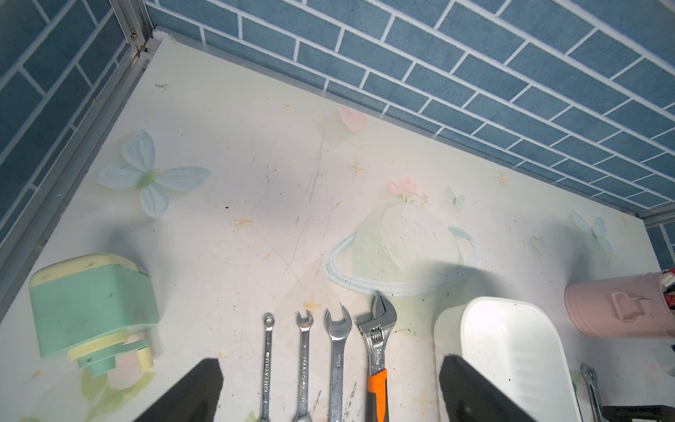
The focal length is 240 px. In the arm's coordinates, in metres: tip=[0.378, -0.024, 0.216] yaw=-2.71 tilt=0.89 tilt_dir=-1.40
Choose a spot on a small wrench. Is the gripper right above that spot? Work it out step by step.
Small wrench: pixel (268, 320)
Spot straight below the gripper: (276, 336)
Error right in the image ≈ -0.012 m
Error up in the image ≈ 0.018 m
Image right, in the arm's axes = (cos(yaw), sin(yaw)) = (cos(-2.71), sin(-2.71)) = (-0.908, -0.418)
Image up, in the arm's axes = (-sin(yaw), cos(yaw)) = (0.418, -0.908)
Move = error right · image right + error up · image up = -0.012 · (-0.908, -0.418) + 0.018 · (0.418, -0.908) = (0.018, -0.011) m
Goal = tip + move = (0.378, -0.024) + (0.018, -0.011) = (0.396, -0.035) m
Length of the move = √(0.018² + (-0.011)²) = 0.021 m
Lined up (within 0.02 m)? 0.021 ≥ 0.02, so no
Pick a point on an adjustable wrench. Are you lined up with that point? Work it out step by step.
Adjustable wrench: pixel (376, 330)
Spot straight below the gripper: (276, 336)
Error right in the image ≈ 0.124 m
Error up in the image ≈ 0.006 m
Image right, in the arm's axes = (cos(yaw), sin(yaw)) = (cos(-2.71), sin(-2.71)) = (-0.908, -0.418)
Image up, in the arm's axes = (-sin(yaw), cos(yaw)) = (0.418, -0.908)
Move = error right · image right + error up · image up = 0.124 · (-0.908, -0.418) + 0.006 · (0.418, -0.908) = (-0.110, -0.057) m
Goal = tip + move = (0.378, -0.024) + (-0.110, -0.057) = (0.268, -0.081) m
Length of the move = √((-0.110)² + (-0.057)²) = 0.124 m
Lined up (within 0.02 m)? 0.124 ≥ 0.02, so no
